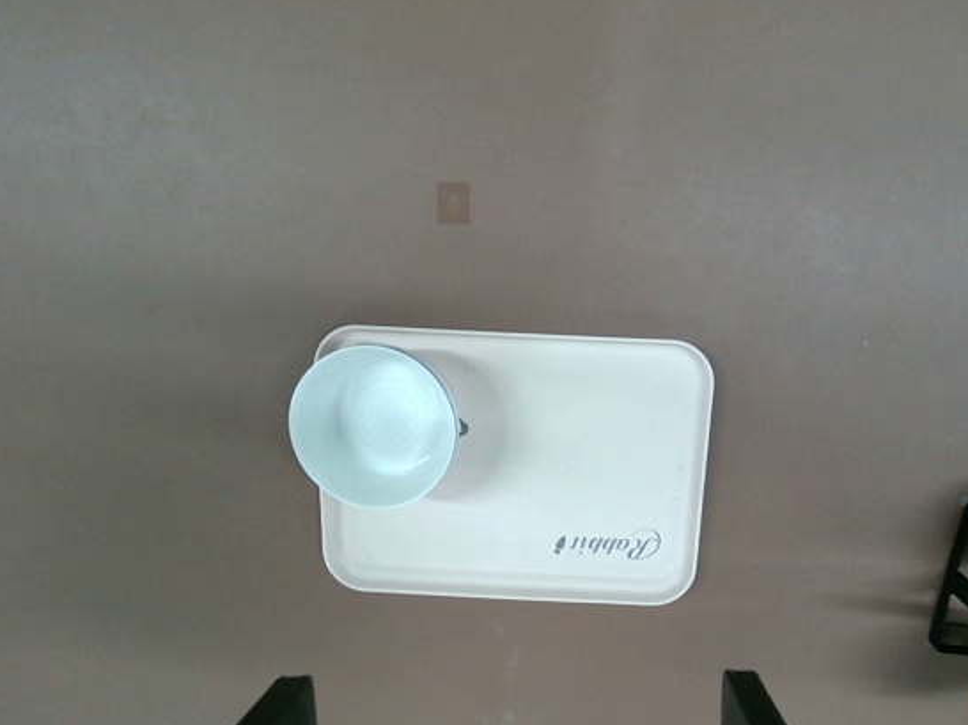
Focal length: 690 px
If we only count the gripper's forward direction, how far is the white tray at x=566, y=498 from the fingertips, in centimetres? The white tray at x=566, y=498: 39.5 cm.
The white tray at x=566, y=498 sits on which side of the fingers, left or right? Right, as far as I can tell.
